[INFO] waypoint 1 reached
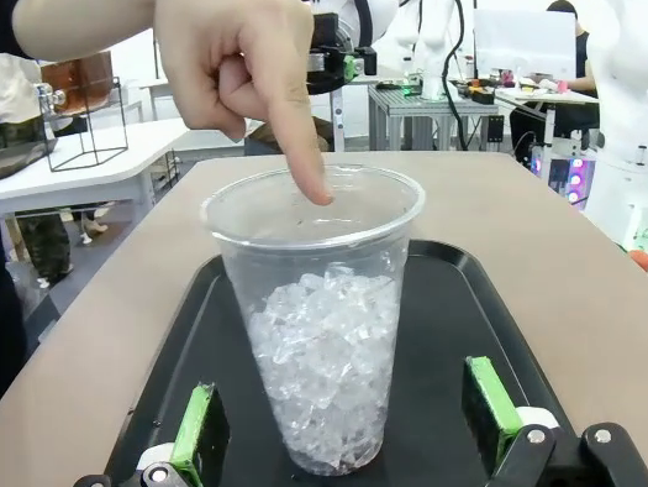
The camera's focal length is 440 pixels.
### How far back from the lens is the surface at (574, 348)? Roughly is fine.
304 mm

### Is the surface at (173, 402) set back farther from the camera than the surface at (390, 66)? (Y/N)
N

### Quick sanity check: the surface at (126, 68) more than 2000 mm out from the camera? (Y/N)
Y

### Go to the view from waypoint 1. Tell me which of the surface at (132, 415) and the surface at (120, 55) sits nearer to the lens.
the surface at (132, 415)

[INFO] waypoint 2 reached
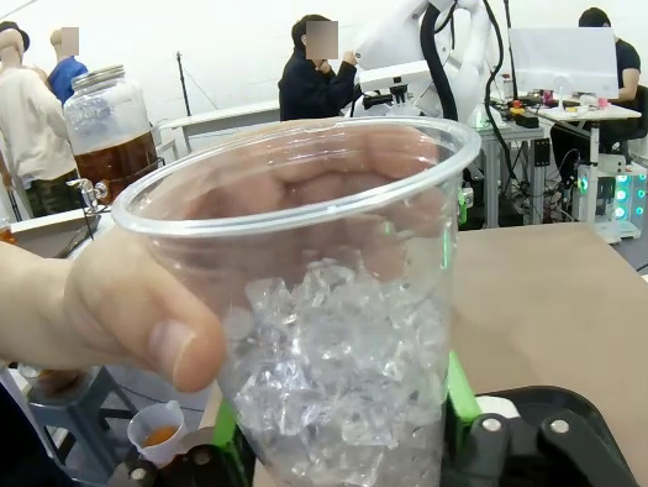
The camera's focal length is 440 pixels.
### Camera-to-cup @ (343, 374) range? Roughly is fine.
100 mm

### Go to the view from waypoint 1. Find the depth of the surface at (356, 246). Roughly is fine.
152 mm

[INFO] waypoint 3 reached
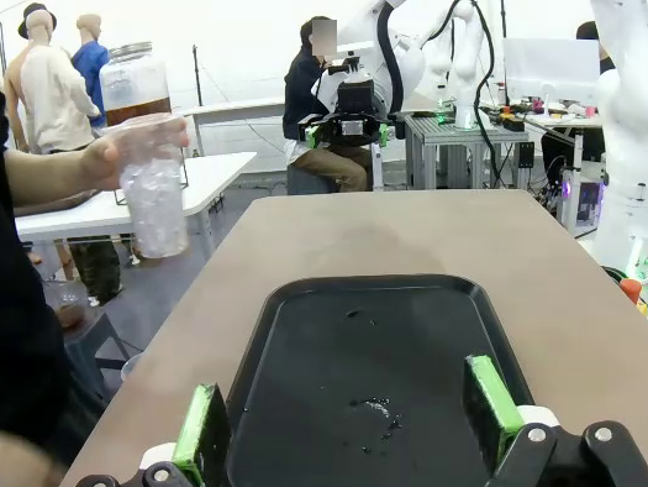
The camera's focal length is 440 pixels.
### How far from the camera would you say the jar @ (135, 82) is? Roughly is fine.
896 mm

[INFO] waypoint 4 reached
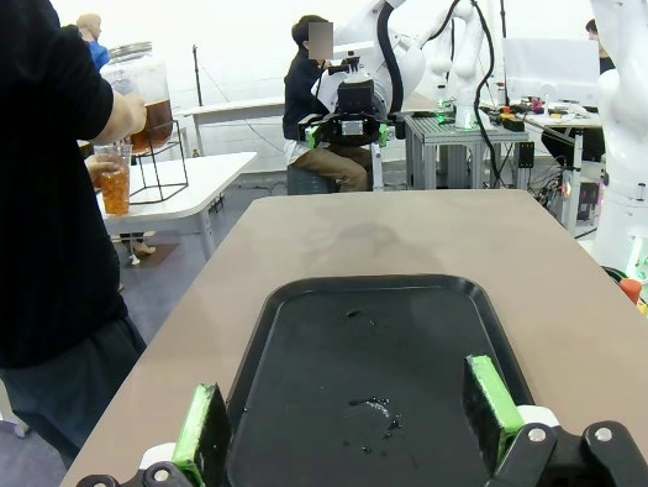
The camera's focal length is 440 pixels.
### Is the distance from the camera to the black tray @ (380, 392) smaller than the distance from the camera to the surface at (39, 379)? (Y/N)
Y

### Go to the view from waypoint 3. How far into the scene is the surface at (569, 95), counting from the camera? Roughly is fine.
2155 mm

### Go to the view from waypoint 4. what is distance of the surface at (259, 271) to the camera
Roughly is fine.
637 mm

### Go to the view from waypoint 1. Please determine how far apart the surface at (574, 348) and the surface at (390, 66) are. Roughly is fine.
2939 mm

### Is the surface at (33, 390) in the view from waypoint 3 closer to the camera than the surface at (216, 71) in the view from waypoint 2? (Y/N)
Y

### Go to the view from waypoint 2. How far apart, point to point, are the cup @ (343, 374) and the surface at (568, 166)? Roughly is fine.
2895 mm

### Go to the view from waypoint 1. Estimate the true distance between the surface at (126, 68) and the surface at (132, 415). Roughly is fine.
4178 mm

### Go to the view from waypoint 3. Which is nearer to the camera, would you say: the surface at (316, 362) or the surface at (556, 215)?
the surface at (316, 362)

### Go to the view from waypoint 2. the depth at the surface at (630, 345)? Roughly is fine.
424 mm

